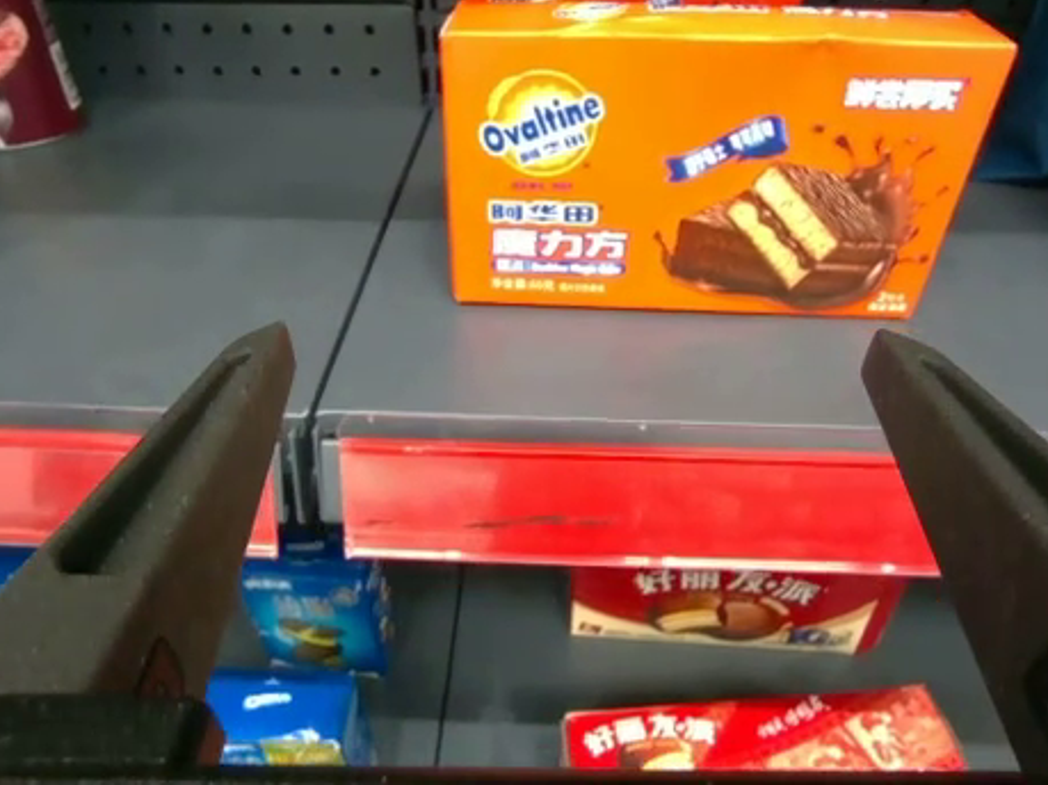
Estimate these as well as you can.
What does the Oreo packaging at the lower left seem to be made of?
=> Thin cardboard
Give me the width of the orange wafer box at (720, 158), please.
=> Roughly 108 millimeters.
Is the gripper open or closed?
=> Open
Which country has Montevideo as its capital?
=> Uruguay
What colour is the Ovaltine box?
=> The Ovaltine box is orange.
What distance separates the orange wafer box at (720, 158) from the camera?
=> Roughly 258 millimeters.
